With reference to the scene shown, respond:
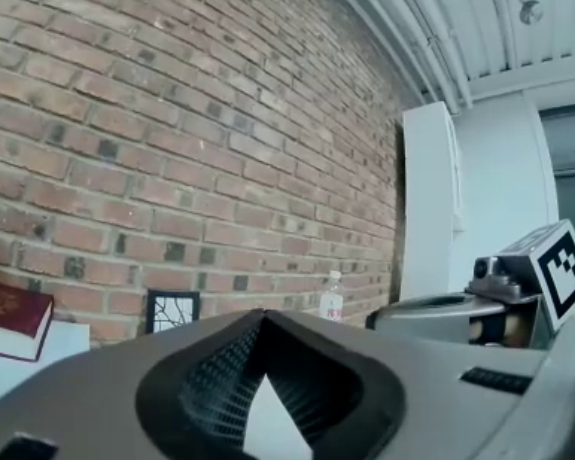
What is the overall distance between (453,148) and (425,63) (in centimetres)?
94.3

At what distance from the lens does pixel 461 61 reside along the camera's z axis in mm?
1258

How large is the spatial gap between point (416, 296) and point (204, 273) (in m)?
1.068

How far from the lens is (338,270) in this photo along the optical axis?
86.7cm

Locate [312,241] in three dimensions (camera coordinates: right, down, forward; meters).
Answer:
(0.082, 0.040, 0.754)

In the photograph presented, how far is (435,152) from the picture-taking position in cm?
108.7

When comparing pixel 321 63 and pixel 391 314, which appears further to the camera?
pixel 321 63

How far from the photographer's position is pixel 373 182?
3.439 ft

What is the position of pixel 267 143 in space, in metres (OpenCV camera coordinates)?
(-0.056, -0.247, 0.607)

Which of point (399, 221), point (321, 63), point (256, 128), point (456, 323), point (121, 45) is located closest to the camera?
point (456, 323)

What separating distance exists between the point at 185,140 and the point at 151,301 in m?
0.358

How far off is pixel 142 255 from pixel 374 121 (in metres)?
1.202

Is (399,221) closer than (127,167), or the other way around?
(127,167)

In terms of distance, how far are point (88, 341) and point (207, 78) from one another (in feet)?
2.158

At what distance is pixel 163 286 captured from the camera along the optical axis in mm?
441

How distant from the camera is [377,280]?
1110 millimetres

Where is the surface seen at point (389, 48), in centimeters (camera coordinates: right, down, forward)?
(84.9, -139.0, 135.3)

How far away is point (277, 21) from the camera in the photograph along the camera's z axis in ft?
1.988

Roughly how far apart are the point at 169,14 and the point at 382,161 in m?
1.129

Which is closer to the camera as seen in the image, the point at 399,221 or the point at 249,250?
the point at 249,250

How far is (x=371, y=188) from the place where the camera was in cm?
103.6

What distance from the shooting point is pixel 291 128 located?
0.667 meters

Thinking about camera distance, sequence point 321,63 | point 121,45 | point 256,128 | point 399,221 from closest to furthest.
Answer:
point 121,45 → point 256,128 → point 321,63 → point 399,221
